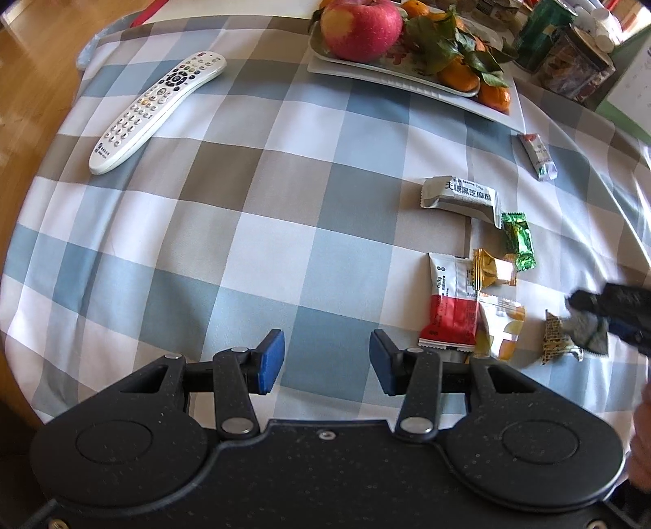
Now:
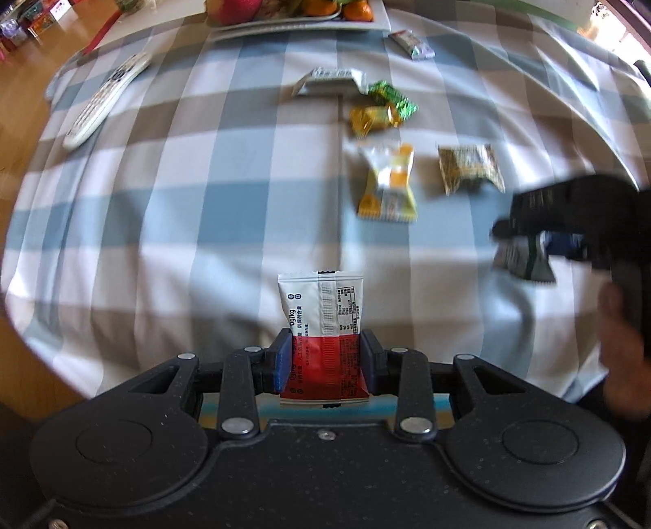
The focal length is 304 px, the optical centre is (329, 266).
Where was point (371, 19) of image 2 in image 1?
[506, 110]
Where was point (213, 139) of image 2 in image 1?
[311, 238]
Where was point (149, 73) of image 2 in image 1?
[218, 87]
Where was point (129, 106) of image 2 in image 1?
[186, 131]
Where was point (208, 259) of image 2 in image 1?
[294, 407]
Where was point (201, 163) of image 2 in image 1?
[292, 272]
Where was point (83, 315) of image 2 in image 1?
hidden
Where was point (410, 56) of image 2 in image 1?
[536, 174]
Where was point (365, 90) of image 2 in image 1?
[499, 223]
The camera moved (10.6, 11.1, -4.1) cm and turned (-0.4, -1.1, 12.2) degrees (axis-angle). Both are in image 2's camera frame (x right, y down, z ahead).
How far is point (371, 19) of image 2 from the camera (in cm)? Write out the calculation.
Same point in image 1: (506, 110)
Lens distortion: too large to triangulate
Depth by eye ≈ 29.8 cm
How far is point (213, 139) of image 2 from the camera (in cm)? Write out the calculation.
Same point in image 1: (311, 238)
Lens distortion: too large to triangulate
Depth by eye ≈ 27.8 cm
